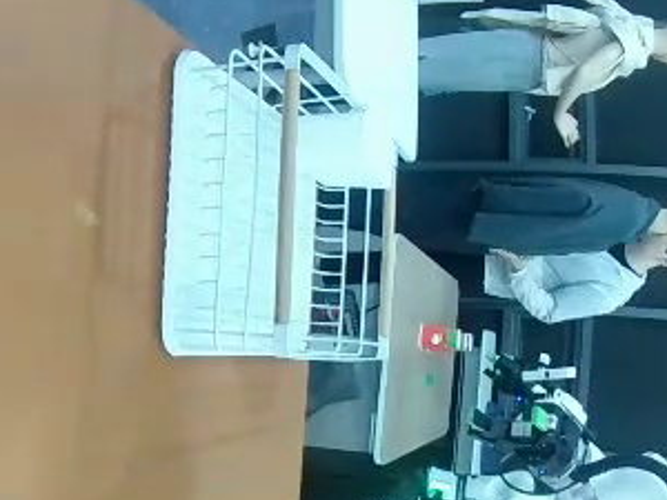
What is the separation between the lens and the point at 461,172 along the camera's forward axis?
5.22 metres

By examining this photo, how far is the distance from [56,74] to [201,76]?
0.27 m

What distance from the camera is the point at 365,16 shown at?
1.34 m

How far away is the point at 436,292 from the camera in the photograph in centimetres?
257.6

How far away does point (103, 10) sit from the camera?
2.214 ft

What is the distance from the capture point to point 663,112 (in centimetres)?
472.4

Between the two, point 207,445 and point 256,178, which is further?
point 256,178

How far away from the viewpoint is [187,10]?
8.365 feet

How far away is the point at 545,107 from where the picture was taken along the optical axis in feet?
16.60

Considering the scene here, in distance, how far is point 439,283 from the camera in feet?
8.44

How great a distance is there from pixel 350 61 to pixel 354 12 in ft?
0.31

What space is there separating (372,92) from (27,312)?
890mm

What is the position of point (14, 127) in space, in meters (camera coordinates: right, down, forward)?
(-0.232, -0.096, 0.562)

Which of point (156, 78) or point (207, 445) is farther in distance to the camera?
point (207, 445)

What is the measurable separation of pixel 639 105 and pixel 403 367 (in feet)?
11.09

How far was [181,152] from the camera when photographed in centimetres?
81.2

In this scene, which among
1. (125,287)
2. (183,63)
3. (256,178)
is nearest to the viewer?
(125,287)

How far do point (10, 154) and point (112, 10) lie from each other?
20.2cm

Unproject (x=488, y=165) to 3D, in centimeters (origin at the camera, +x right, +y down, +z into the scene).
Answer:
(100.2, -55.5, 514.5)

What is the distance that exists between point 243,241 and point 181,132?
19.9 centimetres

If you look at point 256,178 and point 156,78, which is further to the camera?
point 256,178

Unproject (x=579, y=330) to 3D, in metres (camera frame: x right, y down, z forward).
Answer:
(1.523, 0.456, 4.811)

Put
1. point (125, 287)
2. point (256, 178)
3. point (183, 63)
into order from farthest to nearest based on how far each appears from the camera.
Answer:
point (256, 178), point (183, 63), point (125, 287)
